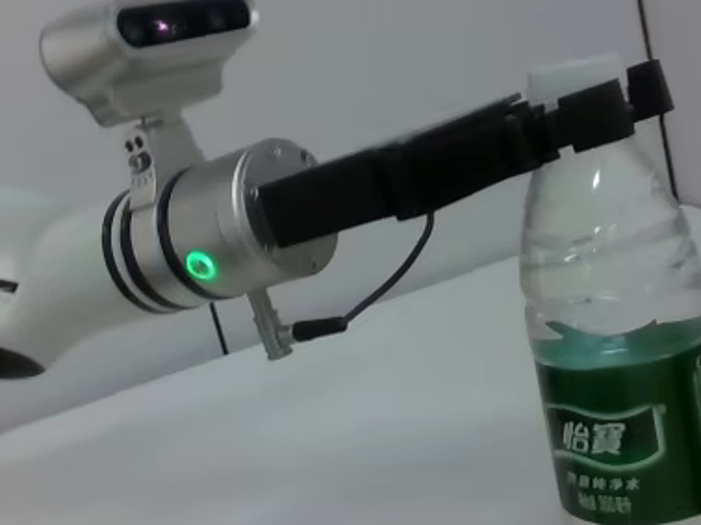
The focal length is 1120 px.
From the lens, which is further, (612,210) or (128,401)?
(128,401)

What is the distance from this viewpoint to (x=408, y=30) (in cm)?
87.7

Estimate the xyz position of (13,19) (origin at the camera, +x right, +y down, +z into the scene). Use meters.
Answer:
(-0.238, -0.173, 0.802)

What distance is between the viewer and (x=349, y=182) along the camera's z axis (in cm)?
39.2

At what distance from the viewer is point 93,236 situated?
460 mm

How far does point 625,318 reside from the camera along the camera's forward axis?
0.381m

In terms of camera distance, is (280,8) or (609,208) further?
(280,8)

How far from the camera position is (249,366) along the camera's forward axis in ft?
2.753

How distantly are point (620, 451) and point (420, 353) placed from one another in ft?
1.270

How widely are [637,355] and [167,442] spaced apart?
428mm

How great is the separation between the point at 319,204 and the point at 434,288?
51.5cm

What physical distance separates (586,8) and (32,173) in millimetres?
454

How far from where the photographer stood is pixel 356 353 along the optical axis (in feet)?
2.649

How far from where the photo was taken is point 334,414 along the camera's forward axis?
716mm

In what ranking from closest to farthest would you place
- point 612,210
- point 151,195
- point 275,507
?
point 612,210
point 151,195
point 275,507

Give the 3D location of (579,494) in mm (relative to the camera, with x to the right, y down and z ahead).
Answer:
(83, 84, 408)

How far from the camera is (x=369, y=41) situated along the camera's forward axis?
87.2 centimetres

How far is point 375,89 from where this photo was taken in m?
0.882

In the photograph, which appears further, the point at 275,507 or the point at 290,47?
the point at 290,47

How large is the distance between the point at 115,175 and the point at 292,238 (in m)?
0.464

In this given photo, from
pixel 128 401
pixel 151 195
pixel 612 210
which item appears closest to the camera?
pixel 612 210

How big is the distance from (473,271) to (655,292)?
54.4cm

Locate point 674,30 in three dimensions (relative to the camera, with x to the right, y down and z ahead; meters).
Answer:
(0.256, -0.184, 0.885)
